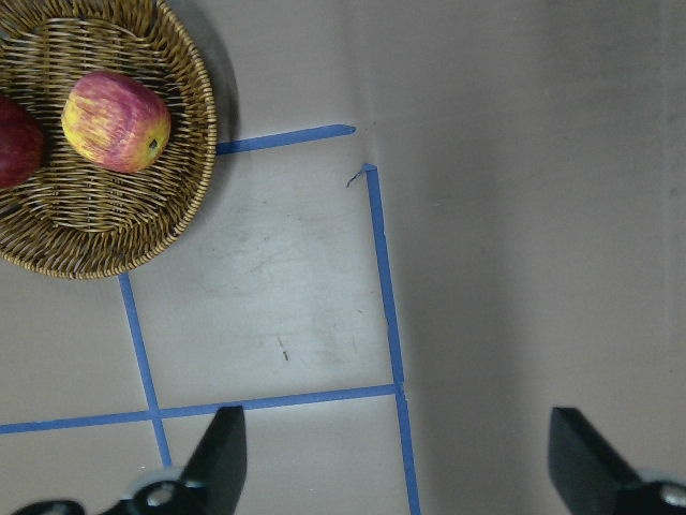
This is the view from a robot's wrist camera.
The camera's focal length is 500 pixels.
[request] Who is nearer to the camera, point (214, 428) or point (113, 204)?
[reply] Pretty sure it's point (214, 428).
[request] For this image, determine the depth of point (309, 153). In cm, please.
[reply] It's roughly 42.2 cm from the lens.
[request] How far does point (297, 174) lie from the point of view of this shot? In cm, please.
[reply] The camera is 42.6 cm from point (297, 174).
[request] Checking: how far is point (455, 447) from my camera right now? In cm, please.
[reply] 46.6 cm or so.
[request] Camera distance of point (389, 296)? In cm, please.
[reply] About 44.2 cm.
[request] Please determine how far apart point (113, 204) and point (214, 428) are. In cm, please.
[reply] My estimate is 36.0 cm.
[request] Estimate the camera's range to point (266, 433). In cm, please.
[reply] Close to 47.6 cm.
